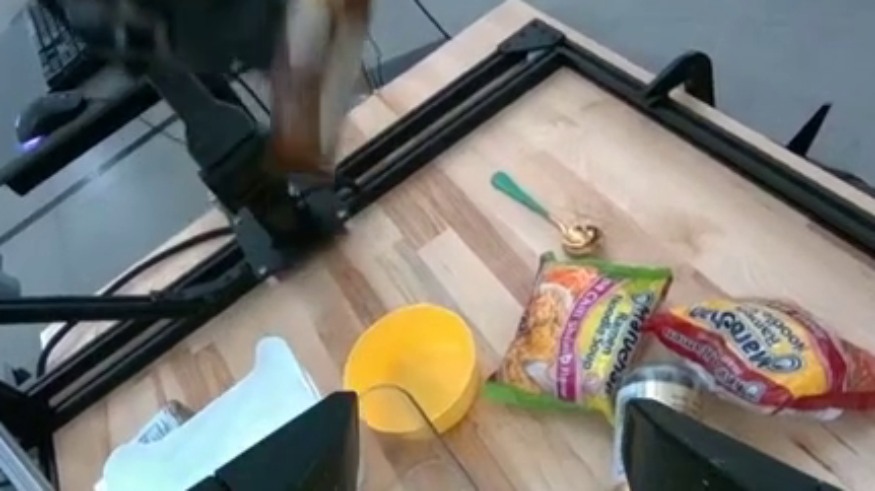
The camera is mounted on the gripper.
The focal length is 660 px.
[request] Along the line the hand is pointing, how far ahead of the fingertips does the ramen packet @ <587, 311> lie, in centimeters?
[reply] 39.2 cm.
[request] How far to the left or right of where the gripper is pointing is the ramen packet @ <587, 311>, in centimeters?
[reply] 11.1 cm right.
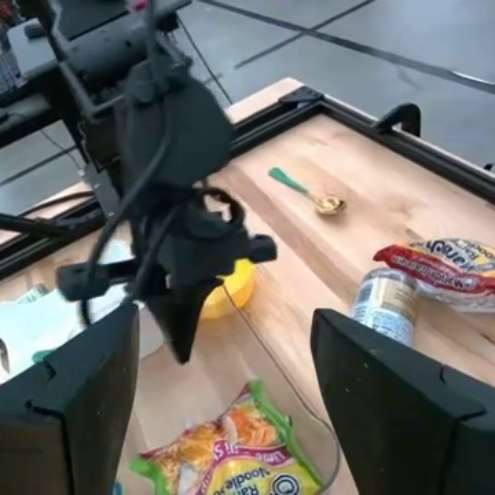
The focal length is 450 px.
[request] Along the line the hand is pointing, how far ahead of the fingertips does the noodle packet @ <470, 275> lie, in centimeters?
[reply] 27.3 cm.
[request] How far to the left or right of where the gripper is pointing is the can @ <385, 304>, in centimeters?
[reply] 17.9 cm right.
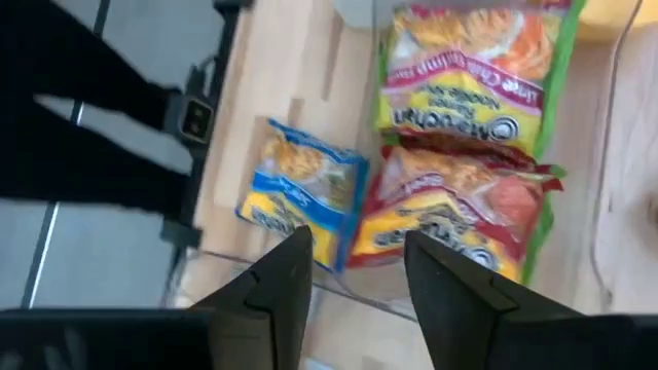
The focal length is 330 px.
[request] Along the line the hand is pointing, how far ahead of the fingertips does the packet @ <467, 198> lie, in centimeters?
[reply] 10.8 cm.
[request] How far to the left or right of where the gripper is pointing is the packet @ <467, 198>, in centimeters?
[reply] 8.0 cm right.
